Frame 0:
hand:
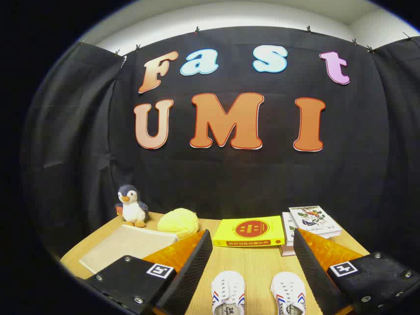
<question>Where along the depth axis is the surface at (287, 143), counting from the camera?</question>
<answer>I'd estimate 671 millimetres.</answer>
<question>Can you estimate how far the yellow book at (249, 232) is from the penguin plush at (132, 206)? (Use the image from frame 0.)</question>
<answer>506 millimetres</answer>
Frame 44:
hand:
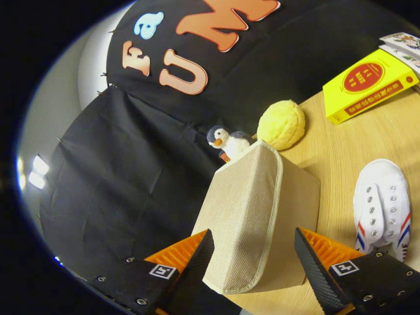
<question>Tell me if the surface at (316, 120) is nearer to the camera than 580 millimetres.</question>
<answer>Yep.</answer>
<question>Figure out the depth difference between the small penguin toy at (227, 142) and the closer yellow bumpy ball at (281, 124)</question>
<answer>Around 252 millimetres deeper.</answer>
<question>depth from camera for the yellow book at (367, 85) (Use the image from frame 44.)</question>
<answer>I'd estimate 172 millimetres.</answer>
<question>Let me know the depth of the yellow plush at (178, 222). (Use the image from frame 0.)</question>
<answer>The depth is 523 millimetres.</answer>
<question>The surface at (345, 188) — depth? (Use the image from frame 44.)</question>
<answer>The camera is 202 millimetres from the surface at (345, 188).</answer>
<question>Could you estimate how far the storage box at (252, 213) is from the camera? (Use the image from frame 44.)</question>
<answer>Close to 177 millimetres.</answer>
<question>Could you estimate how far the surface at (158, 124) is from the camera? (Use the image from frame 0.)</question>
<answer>866 millimetres, roughly.</answer>
